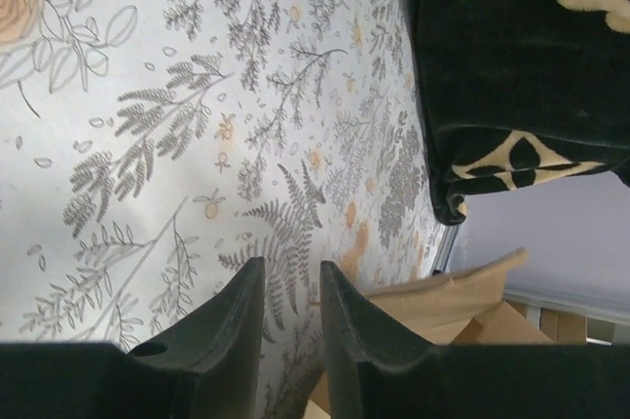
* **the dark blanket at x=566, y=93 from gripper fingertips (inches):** 16
